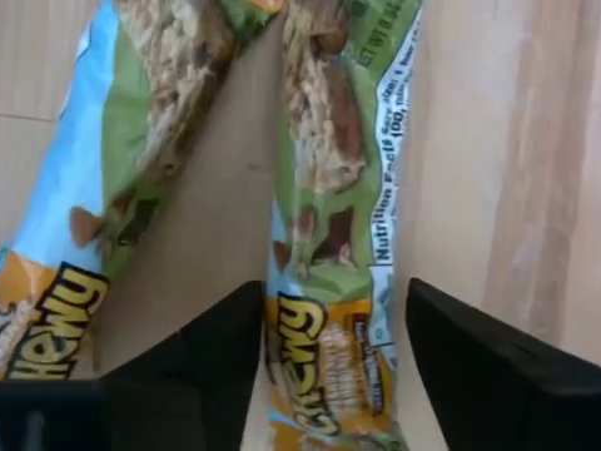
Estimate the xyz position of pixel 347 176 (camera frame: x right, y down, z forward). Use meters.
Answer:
(0.009, -0.009, 0.076)

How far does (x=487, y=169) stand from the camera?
97mm

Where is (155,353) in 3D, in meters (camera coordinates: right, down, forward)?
(-0.024, 0.021, 0.065)

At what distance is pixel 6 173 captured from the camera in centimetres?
8.3

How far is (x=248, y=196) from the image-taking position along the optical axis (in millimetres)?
89

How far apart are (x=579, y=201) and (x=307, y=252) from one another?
2.87 inches

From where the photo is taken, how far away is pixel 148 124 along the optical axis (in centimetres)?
7.7

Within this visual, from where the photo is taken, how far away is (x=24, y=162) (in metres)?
0.08

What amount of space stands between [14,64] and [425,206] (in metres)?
0.09

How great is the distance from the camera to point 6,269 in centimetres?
7.5

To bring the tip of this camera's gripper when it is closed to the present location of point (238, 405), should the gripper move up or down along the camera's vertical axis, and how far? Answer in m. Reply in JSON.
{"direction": "down", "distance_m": 0.017}

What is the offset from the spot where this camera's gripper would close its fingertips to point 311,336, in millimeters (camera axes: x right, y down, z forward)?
(-7, 2, -31)

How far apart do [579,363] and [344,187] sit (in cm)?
4.7

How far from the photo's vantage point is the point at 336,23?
2.86 inches

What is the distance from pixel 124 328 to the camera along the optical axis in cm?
8.8

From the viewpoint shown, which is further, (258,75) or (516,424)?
(258,75)

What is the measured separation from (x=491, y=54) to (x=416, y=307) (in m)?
0.06

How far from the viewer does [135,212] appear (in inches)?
3.19

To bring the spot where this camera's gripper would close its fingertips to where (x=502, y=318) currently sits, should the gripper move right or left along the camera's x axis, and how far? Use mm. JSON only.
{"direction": "right", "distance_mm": 41}

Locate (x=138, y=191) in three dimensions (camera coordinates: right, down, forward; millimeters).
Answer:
(-32, -7, 79)

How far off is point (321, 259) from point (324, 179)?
0.01 meters

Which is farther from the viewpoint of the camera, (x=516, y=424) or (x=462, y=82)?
(x=462, y=82)

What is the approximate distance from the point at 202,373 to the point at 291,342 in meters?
0.02

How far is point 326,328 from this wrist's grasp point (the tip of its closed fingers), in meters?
0.03
